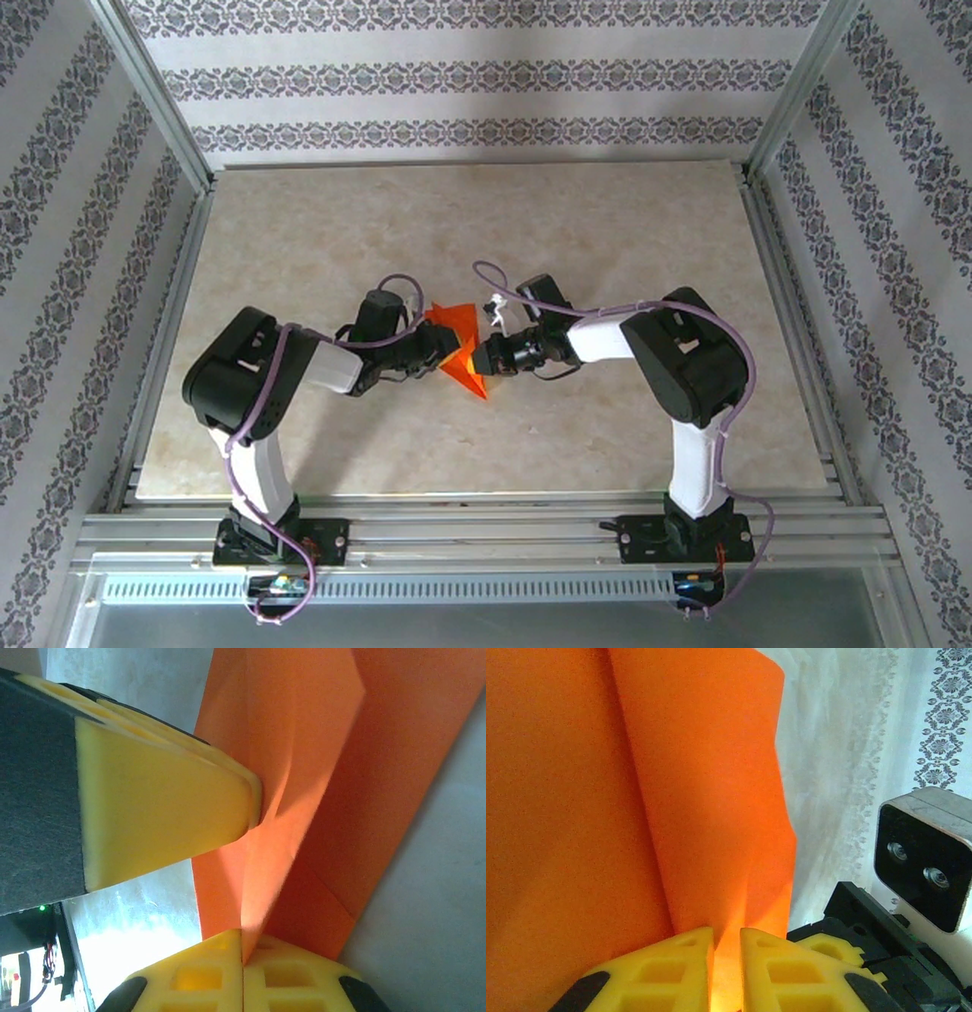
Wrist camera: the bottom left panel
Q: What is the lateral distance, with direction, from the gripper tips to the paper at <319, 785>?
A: 1.8 cm right
